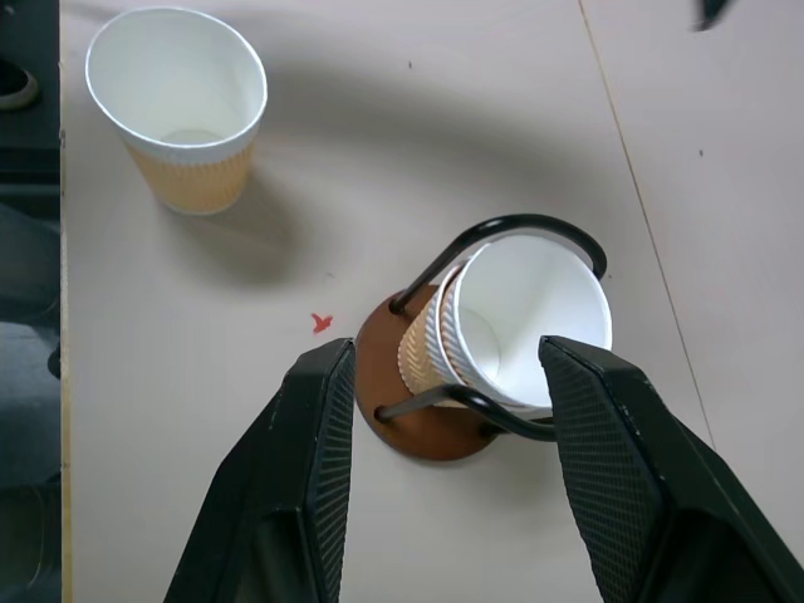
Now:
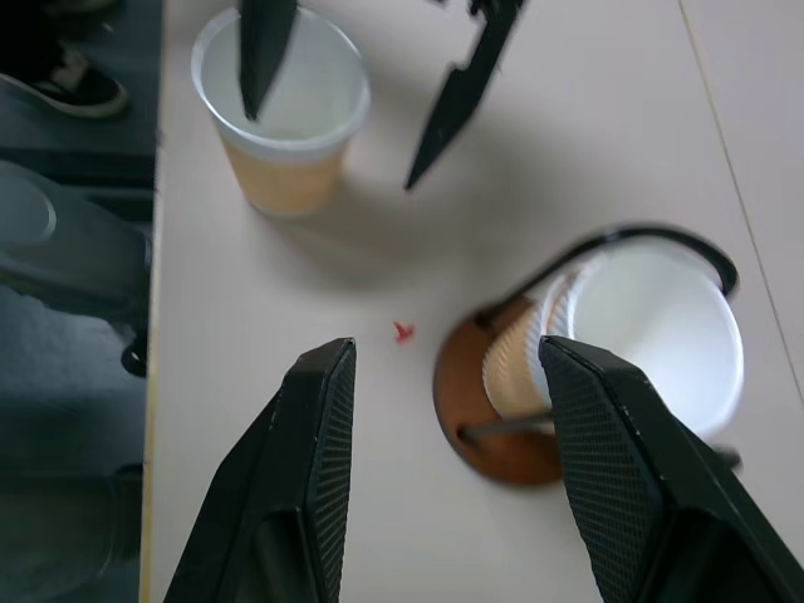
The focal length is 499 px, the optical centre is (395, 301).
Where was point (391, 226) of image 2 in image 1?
[305, 220]
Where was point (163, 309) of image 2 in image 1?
[74, 313]
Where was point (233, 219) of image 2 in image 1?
[143, 218]
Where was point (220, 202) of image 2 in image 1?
[129, 202]
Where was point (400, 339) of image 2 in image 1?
[317, 330]
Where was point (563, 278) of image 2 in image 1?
[456, 265]
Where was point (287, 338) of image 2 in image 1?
[204, 335]
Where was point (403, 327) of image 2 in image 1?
[321, 317]
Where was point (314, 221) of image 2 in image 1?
[227, 218]
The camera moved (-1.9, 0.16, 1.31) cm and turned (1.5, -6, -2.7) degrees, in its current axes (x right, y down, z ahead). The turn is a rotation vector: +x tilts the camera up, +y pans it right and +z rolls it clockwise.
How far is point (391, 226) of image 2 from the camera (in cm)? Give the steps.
In image 1: (305, 220)
Lens distortion: small
With the camera's turn undone = (305, 220) rotated by (-1.5, 6, 2.7) degrees = (362, 231)
Parallax in x = 362 − 391 = -29 px
Pixels from centre = 362 − 395 = -33 px
Depth = (focal length × move right − pixels from centre × move ahead) ÷ parallax = (499 × (-1.9) − (-33) × 1.31) ÷ (-29) = (-948.1 − (-43.23)) ÷ (-29) = -904.87 ÷ (-29) = 31.2 cm
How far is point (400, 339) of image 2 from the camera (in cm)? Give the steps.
In image 1: (317, 330)
Lens distortion: small
With the camera's turn undone = (317, 330) rotated by (-1.5, 6, 2.7) degrees = (368, 340)
Parallax in x = 368 − 400 = -32 px
Pixels from centre = 368 − 395 = -27 px
Depth = (focal length × move right − pixels from centre × move ahead) ÷ parallax = (499 × (-1.9) − (-27) × 1.31) ÷ (-32) = (-948.1 − (-35.37)) ÷ (-32) = -912.73 ÷ (-32) = 28.5 cm
